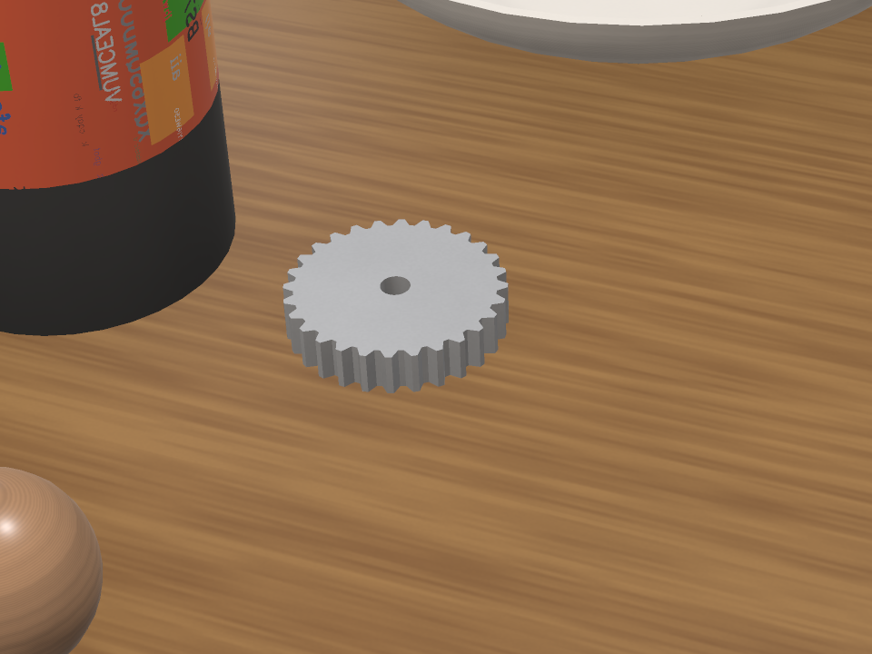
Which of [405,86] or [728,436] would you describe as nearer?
[728,436]

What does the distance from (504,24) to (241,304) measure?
94 mm

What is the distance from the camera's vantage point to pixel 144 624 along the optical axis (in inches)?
16.52

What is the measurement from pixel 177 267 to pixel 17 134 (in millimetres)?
54

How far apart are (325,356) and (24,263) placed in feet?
0.227

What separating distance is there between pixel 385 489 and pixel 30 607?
8.7 centimetres

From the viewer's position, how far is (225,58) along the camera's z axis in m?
0.578

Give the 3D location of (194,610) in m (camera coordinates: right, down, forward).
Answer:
(-0.046, 0.054, 0.422)

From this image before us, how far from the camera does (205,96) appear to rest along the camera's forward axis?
0.482 m

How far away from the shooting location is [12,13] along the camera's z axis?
0.438 meters

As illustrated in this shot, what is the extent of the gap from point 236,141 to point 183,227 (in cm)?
6.3

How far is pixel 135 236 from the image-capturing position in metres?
0.480

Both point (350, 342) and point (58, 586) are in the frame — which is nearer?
point (58, 586)

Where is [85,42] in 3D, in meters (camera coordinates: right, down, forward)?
(-0.071, -0.058, 0.446)

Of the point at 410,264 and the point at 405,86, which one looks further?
the point at 405,86

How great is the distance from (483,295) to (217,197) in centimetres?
6.7

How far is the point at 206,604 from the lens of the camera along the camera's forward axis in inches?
16.66

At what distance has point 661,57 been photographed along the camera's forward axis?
53.2cm

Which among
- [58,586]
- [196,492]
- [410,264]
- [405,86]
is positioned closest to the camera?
[58,586]

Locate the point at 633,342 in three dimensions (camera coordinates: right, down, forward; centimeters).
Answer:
(4.3, 0.3, 48.0)

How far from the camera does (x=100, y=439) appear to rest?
462 mm

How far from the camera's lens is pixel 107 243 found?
1.567ft

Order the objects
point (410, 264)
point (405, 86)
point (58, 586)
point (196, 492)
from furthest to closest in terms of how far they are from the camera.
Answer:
point (405, 86), point (410, 264), point (196, 492), point (58, 586)
